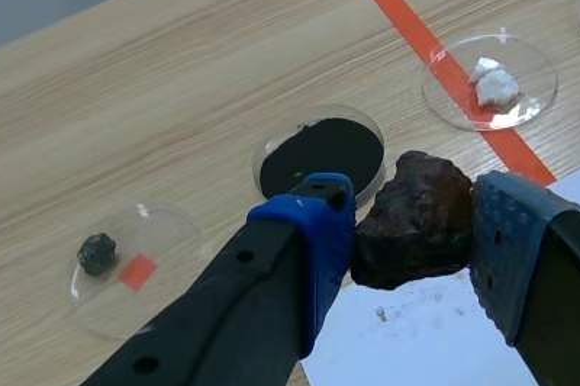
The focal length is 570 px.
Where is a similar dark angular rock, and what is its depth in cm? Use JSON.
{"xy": [96, 254], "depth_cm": 35.7}
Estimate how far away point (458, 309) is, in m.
0.313
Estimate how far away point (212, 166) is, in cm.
40.4
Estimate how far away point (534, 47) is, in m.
0.411
